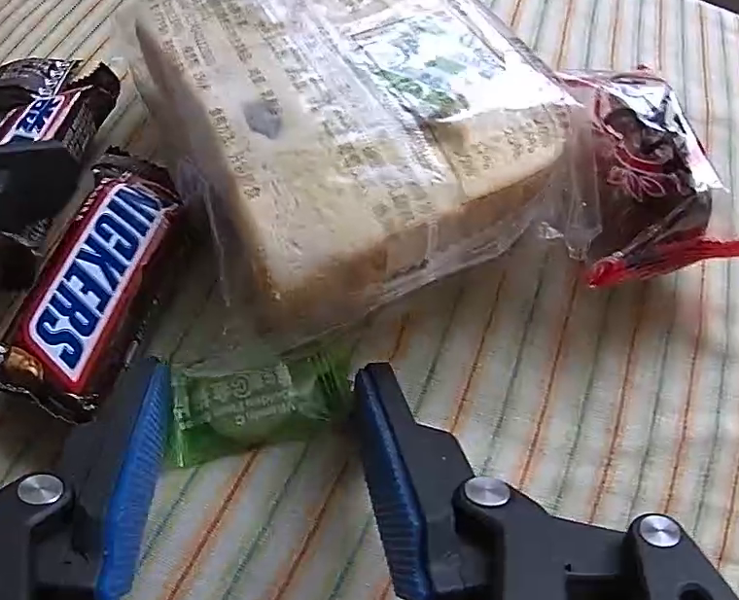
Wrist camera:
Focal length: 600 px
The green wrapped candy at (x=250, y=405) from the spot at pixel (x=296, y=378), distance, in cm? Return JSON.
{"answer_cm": 1.1}
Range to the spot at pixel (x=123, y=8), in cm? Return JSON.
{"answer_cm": 19.3}
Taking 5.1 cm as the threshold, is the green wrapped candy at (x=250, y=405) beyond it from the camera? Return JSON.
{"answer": true}
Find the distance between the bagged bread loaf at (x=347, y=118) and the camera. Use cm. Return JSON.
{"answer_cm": 11.5}
